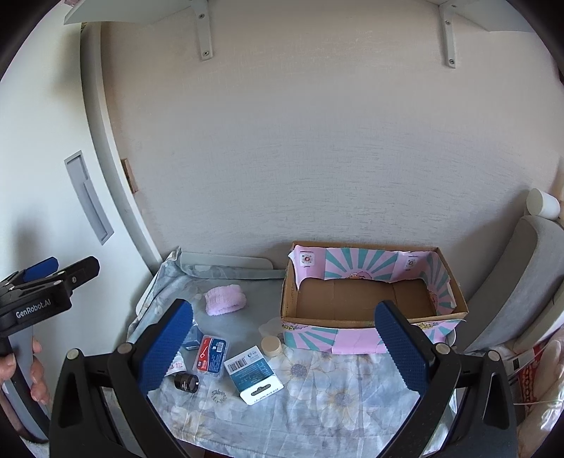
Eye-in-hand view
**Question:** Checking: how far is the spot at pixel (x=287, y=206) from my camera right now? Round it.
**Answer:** From the look of it, the spot at pixel (x=287, y=206) is 15 in from the camera.

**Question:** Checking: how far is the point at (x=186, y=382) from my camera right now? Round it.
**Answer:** The point at (x=186, y=382) is at a depth of 11 in.

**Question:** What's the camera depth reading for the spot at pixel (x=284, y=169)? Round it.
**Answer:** In this image, the depth of the spot at pixel (x=284, y=169) is roughly 14 in.

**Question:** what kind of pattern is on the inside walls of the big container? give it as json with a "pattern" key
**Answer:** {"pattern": "sunburst rays"}

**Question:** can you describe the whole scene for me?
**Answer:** a gripper with two blue-padded fingers is reaching over a table covered with a pale blue cloth. an open cardboard box sits toward the right, and a handful of small items, including a pink one and a blue and white pack, are scattered to the left. there's a plain light wall behind, and someone's hand shows at the left edge.

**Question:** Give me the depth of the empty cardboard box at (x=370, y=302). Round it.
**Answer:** The camera's distance to the empty cardboard box at (x=370, y=302) comes out to 15 in.

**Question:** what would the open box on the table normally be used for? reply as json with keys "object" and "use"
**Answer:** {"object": "open box", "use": "holding, storing or carrying things"}

